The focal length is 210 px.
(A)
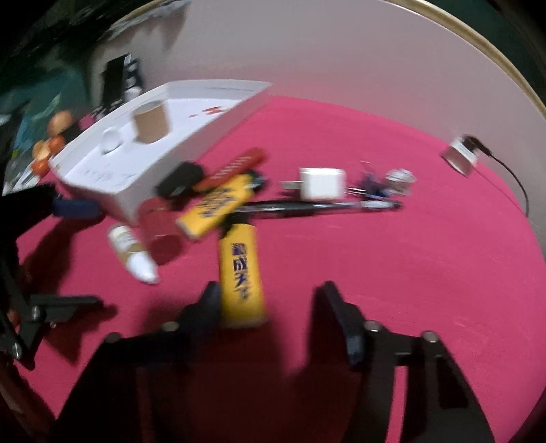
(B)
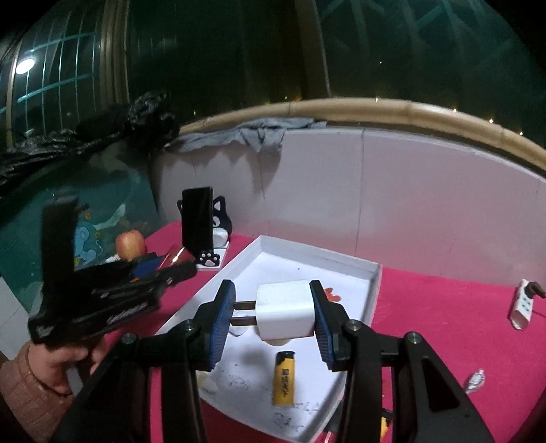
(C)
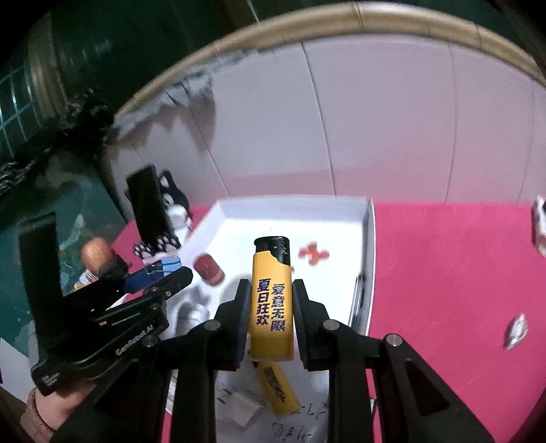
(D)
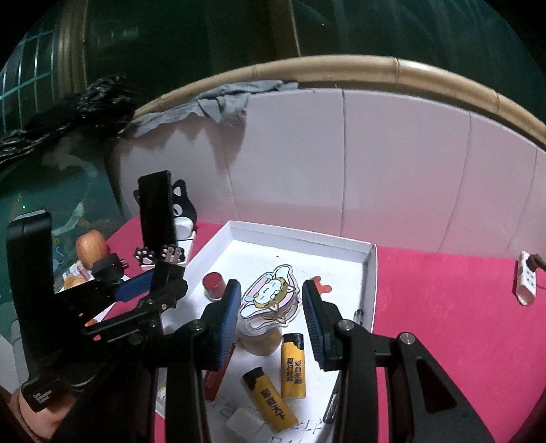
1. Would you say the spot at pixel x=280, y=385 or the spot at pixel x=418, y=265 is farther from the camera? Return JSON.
{"value": "spot at pixel x=418, y=265"}
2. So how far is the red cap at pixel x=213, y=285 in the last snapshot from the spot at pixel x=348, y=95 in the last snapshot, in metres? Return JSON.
{"value_m": 0.302}
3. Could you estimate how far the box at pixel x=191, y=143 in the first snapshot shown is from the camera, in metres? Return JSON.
{"value_m": 0.179}
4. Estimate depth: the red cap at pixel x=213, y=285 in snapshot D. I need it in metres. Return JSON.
{"value_m": 0.253}
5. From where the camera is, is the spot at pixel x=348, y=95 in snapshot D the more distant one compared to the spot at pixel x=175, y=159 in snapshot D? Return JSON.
{"value": false}
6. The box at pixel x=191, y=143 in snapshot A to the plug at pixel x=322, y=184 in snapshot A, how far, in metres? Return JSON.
{"value_m": 0.128}
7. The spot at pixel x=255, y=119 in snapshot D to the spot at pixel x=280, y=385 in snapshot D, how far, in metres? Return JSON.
{"value_m": 0.347}
